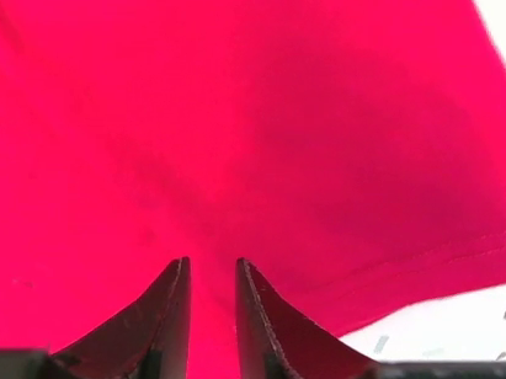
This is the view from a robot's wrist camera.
The vertical direction in the picture that takes the sleeve at (400, 185) to the crimson t-shirt at (67, 99) is up.
The side of the image the crimson t-shirt at (67, 99) must move toward to reach the sleeve at (400, 185) is the right.
